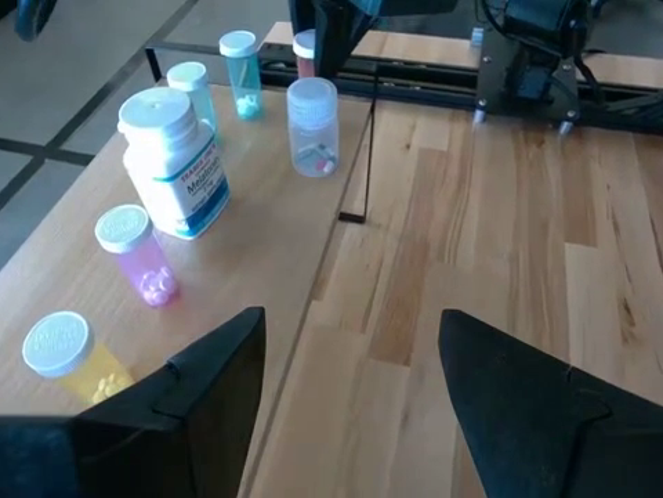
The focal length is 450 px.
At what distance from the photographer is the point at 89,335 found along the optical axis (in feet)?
0.591

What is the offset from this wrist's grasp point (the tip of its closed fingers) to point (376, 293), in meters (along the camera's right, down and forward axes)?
(0.035, 0.023, 0.318)

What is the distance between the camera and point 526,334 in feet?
1.309

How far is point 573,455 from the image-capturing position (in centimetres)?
6.1

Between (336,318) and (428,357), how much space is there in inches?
3.48

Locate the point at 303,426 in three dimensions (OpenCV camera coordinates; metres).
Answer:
(-0.023, 0.141, 0.354)

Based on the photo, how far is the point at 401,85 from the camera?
0.609 metres

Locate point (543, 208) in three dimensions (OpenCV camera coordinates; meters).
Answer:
(0.229, -0.044, 0.489)

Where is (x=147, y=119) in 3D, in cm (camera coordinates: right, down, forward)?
(-9.7, -6.8, 23.2)

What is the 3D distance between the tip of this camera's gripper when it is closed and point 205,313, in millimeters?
163

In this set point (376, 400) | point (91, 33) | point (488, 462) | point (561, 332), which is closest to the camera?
point (488, 462)

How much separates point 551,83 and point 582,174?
12.2 cm

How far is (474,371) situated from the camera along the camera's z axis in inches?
3.47

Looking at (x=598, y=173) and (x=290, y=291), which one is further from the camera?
(x=598, y=173)

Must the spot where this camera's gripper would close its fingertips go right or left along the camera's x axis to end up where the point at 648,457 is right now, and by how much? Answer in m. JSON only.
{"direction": "right", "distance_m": 0.027}

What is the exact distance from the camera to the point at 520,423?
73 millimetres

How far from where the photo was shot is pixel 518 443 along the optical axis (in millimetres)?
74

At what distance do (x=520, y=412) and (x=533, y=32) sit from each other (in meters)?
0.548

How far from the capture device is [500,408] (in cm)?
7.9

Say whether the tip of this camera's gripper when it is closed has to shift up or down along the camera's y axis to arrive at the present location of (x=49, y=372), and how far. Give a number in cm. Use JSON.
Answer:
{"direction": "down", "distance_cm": 2.9}

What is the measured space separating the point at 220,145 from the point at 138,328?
154 millimetres

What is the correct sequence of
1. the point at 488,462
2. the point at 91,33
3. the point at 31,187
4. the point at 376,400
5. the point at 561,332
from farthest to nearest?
the point at 91,33 > the point at 31,187 > the point at 561,332 > the point at 376,400 > the point at 488,462

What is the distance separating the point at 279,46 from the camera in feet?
2.190

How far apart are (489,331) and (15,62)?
2.895 meters

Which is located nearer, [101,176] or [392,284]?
[101,176]

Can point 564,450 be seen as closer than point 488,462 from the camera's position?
Yes

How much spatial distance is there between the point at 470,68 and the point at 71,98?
2052mm
